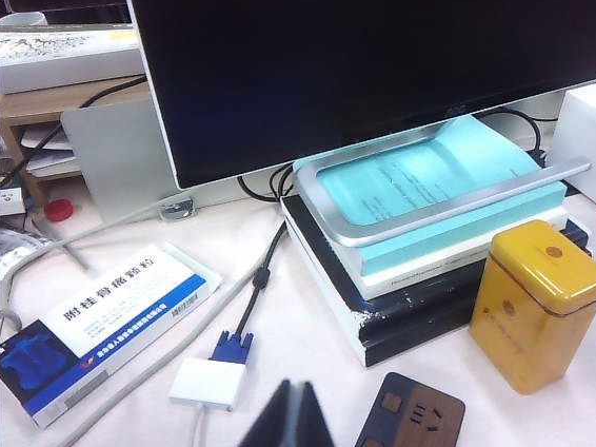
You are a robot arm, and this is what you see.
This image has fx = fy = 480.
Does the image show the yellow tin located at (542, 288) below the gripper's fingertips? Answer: no
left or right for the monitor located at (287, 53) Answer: left
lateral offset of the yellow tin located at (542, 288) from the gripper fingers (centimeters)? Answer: 15.9 cm to the right
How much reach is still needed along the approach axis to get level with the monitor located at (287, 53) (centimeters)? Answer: approx. 29.8 cm
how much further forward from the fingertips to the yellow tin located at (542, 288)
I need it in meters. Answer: approx. 0.222 m
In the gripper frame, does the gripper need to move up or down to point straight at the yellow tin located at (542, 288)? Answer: down
